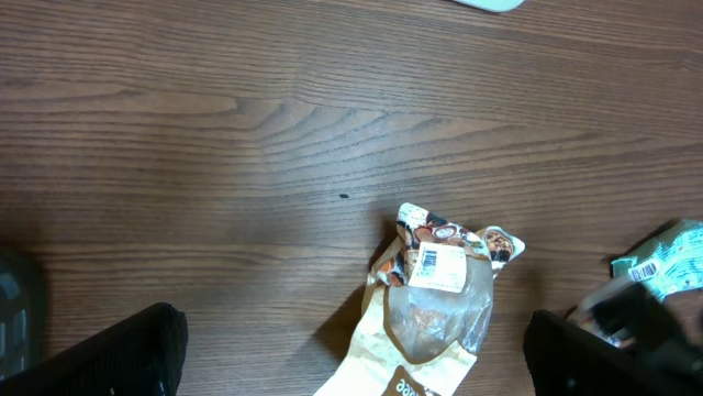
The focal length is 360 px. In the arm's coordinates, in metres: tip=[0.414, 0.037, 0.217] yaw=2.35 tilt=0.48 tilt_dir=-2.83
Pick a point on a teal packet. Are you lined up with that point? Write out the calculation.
Teal packet: at (662, 264)
Going straight down, the gripper lands at: (292, 228)
Offset right in the picture ≈ 0.388 m
Offset up in the picture ≈ -0.041 m
Picture right, in the arm's axes = (cos(yaw), sin(yaw)) = (cos(2.35), sin(2.35)) = (-0.703, 0.711)
Picture up, in the arm's axes = (-sin(yaw), cos(yaw)) = (-0.711, -0.703)
Move = offset right × picture right + offset up × picture up = 0.388 × (-0.703, 0.711) + (-0.041) × (-0.711, -0.703) = (-0.244, 0.305) m
New position = tip + move = (0.414, 0.037) + (-0.244, 0.305) = (0.170, 0.342) m
Length of the move = √((-0.244)² + 0.305²) = 0.391 m
Lined up (within 0.02 m)? 0.391 ≥ 0.02, so no
